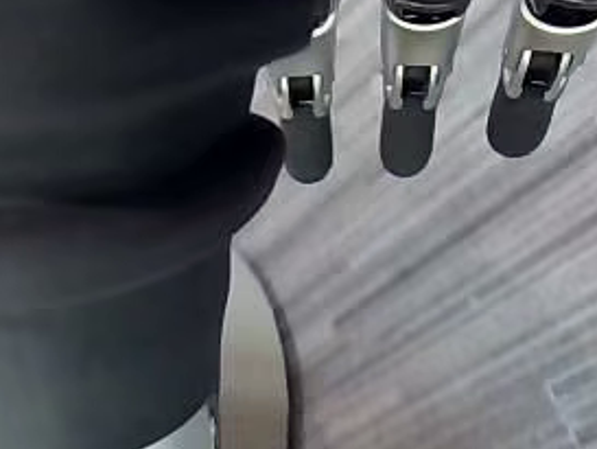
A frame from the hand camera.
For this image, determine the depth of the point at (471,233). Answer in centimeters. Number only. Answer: 73.1
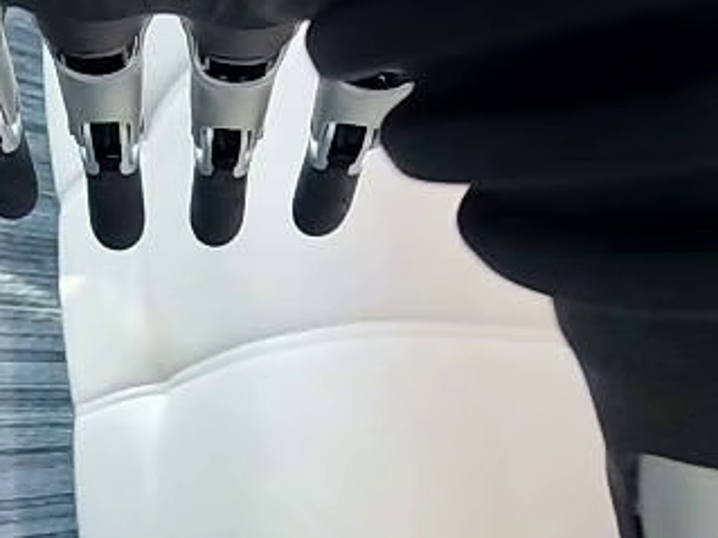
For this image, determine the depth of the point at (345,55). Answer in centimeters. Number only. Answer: 7.1
